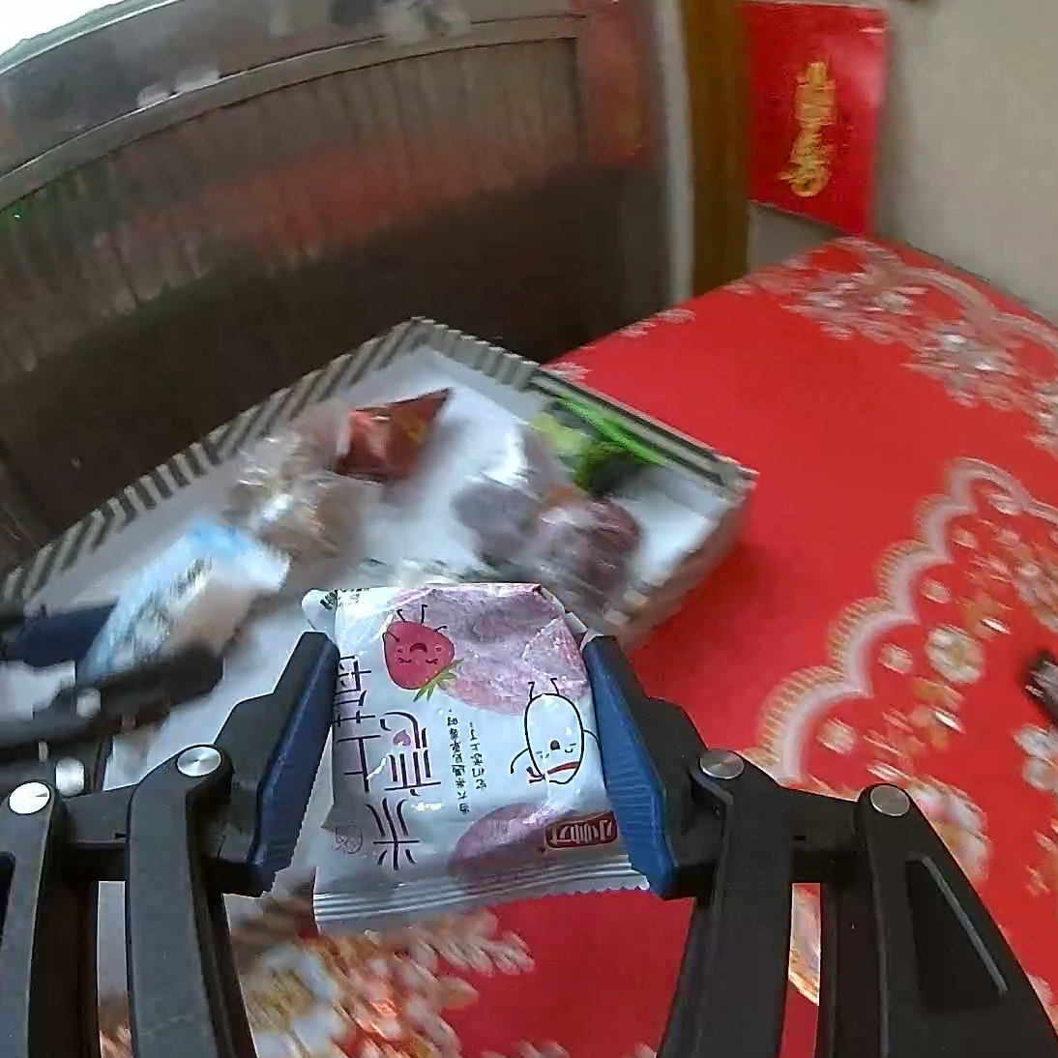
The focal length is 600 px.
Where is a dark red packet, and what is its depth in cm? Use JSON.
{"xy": [386, 437], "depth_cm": 27.9}
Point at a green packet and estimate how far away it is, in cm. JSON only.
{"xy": [590, 441], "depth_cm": 24.6}
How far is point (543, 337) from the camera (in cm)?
61.4
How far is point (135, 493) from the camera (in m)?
0.282
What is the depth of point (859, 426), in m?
0.273
